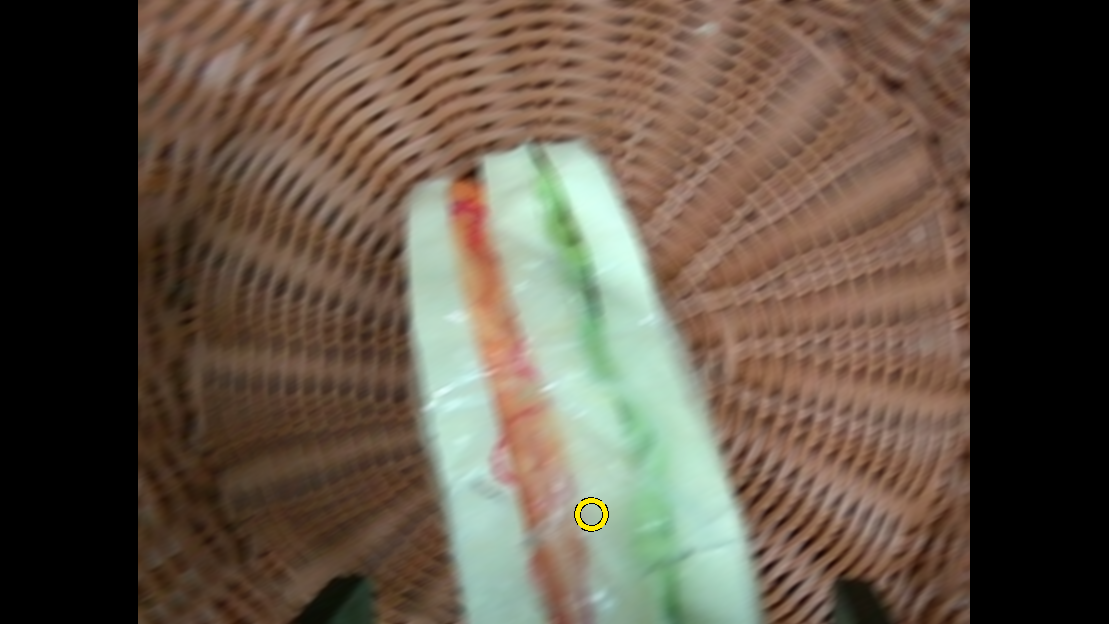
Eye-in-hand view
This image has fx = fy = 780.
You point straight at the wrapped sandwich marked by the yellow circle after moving 0.000m left and 0.029m up.
